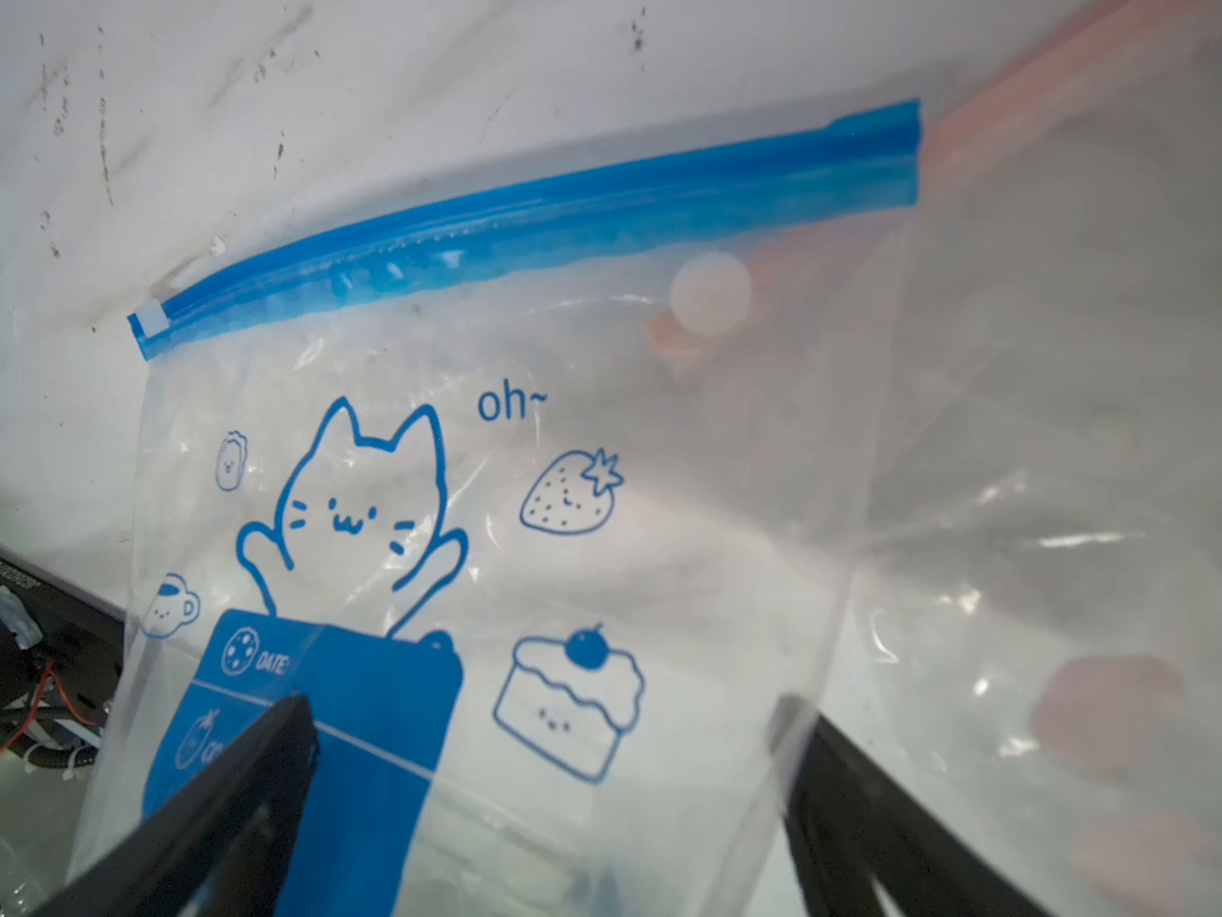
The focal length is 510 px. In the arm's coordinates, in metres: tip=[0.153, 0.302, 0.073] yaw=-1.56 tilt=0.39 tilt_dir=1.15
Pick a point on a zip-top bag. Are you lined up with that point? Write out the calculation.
Zip-top bag: at (535, 516)
Going straight down, the gripper lands at: (599, 596)
Offset right in the image ≈ -0.019 m
Offset up in the image ≈ 0.017 m
Image right, in the arm's axes = (cos(yaw), sin(yaw)) = (cos(-1.56), sin(-1.56)) = (0.011, -1.000)
Image up, in the arm's axes = (-sin(yaw), cos(yaw)) = (1.000, 0.011)
Move = offset right × image right + offset up × image up = -0.019 × (0.011, -1.000) + 0.017 × (1.000, 0.011) = (0.017, 0.019) m
New position = tip + move = (0.153, 0.302) + (0.017, 0.019) = (0.170, 0.321) m
Distance to move = √(0.017² + 0.019²) = 0.025 m
Lined up (within 0.02 m)? 0.025 ≥ 0.02, so no
